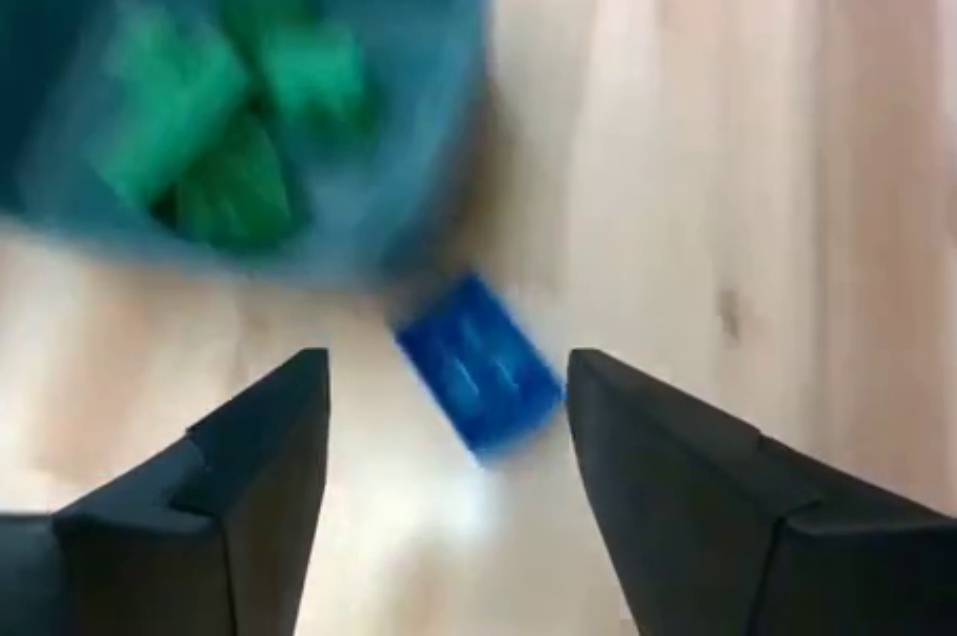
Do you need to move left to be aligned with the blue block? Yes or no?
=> No.
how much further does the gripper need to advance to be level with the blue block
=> In the gripper's forward direction, the gap from the tips to the blue block measures 86 millimetres.
